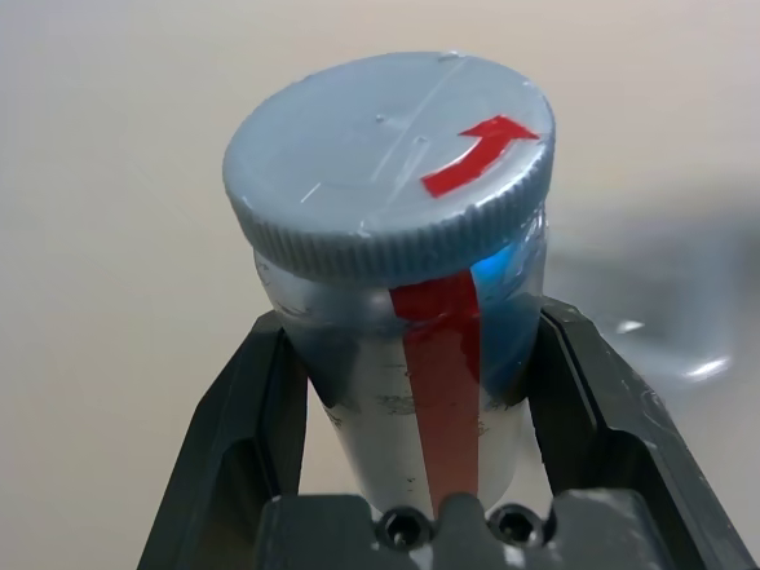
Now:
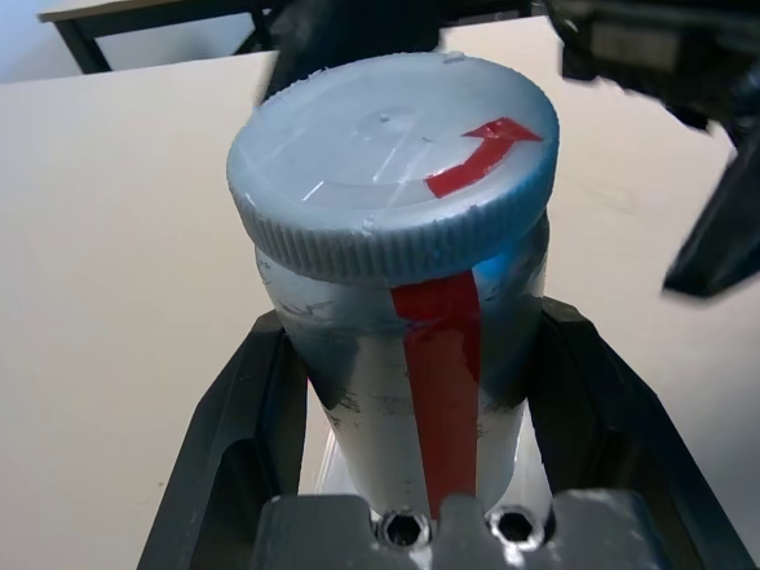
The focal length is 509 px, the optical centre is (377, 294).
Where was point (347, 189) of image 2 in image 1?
moved
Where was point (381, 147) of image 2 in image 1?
moved
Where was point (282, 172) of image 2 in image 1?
moved
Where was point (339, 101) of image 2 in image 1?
moved
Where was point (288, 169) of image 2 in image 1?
moved
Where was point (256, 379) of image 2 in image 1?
on the gripper
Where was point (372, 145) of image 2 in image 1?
moved
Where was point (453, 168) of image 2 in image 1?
moved
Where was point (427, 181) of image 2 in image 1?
moved
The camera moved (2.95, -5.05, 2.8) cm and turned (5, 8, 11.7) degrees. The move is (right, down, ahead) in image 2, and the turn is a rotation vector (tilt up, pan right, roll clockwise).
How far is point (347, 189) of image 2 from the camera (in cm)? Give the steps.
Same point in image 1: it moved, so can't triangulate
Estimated depth ≈ 8.2 cm
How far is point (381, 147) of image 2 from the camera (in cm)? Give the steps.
Same point in image 1: it moved, so can't triangulate
Estimated depth ≈ 8.7 cm
